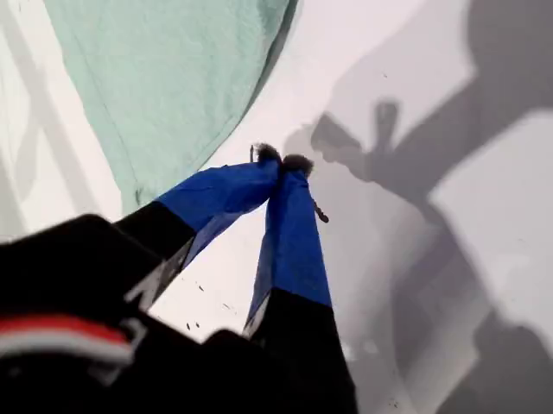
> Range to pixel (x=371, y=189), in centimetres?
17.3 centimetres.
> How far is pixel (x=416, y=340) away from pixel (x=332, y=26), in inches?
5.2 inches.
